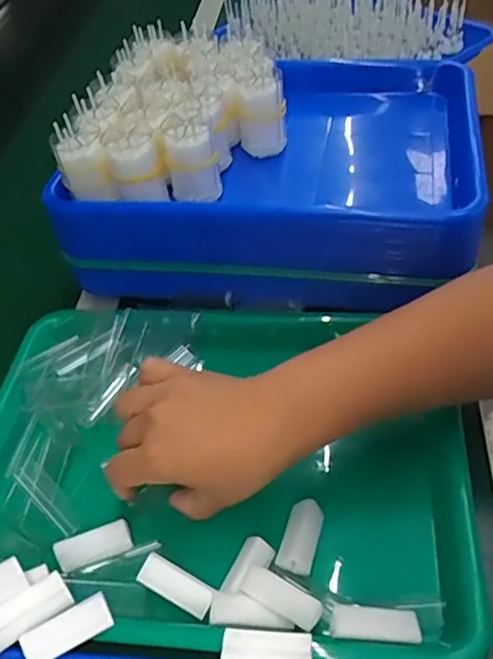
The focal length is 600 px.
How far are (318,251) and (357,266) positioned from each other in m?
0.031

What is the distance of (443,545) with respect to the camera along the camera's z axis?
348 millimetres

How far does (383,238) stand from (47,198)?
257 mm

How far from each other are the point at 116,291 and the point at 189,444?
21.6 cm

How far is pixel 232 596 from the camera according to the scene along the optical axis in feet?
1.098

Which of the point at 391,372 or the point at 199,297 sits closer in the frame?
the point at 391,372

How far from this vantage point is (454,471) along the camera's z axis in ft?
1.217

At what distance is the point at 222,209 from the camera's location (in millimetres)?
432

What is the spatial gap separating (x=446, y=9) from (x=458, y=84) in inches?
12.31

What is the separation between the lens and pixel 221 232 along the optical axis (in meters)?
0.445

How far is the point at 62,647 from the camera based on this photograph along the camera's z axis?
31.2 cm

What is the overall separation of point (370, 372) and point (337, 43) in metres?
0.554

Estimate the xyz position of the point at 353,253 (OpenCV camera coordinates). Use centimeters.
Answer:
(7.7, -5.5, 43.2)

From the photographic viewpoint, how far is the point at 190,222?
44.4 centimetres

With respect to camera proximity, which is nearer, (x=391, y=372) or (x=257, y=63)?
(x=391, y=372)

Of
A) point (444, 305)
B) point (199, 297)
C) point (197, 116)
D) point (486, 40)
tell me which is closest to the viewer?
point (444, 305)

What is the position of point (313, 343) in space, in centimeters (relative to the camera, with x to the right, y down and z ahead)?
(5.3, 1.1, 47.2)

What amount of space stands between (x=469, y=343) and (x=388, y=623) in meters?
0.157

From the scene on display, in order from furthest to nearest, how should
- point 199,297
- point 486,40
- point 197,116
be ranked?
point 486,40 > point 199,297 > point 197,116

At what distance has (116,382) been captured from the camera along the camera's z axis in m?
0.439

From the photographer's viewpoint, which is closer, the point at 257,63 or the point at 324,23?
the point at 257,63

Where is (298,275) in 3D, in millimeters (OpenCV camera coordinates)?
(39, -41, 457)

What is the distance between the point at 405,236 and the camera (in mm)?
410
